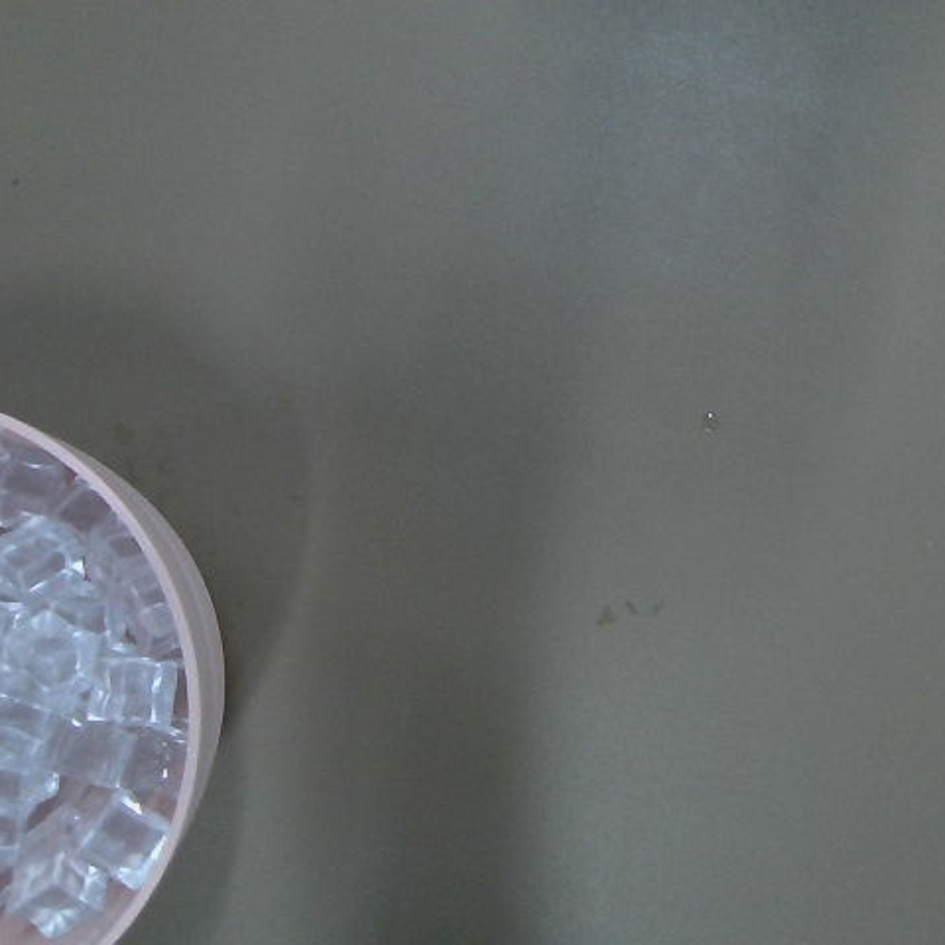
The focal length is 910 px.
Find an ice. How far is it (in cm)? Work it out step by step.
Pixel: (134, 688)
Endpoints: (93, 685), (173, 695)
Span in the image = √((173 − 93)² + (695 − 685)²) = 81 px
Real span ≈ 2.7 cm
Depth = focal length × real span / span in the image = 910 × 2.7 / 81 = 30.3 cm
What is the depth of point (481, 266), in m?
0.37
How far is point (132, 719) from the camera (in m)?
0.31
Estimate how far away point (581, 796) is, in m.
0.36
